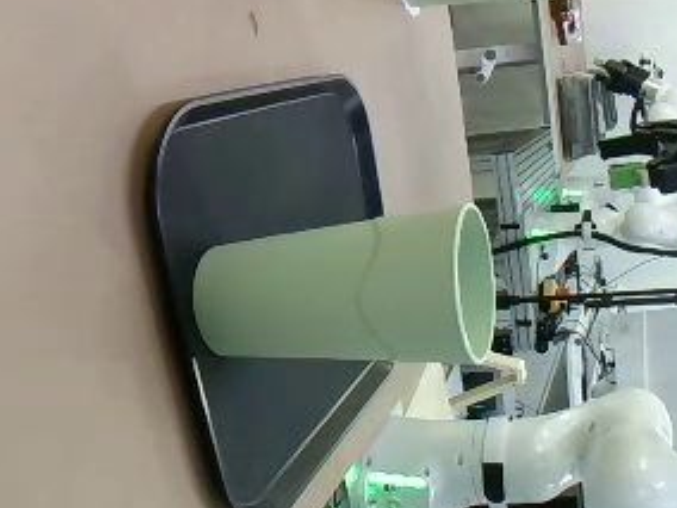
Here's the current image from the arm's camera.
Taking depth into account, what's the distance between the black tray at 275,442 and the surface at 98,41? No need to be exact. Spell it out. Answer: Thirty centimetres
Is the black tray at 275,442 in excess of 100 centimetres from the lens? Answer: No
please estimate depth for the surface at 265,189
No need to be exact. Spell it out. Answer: Fifty-nine centimetres
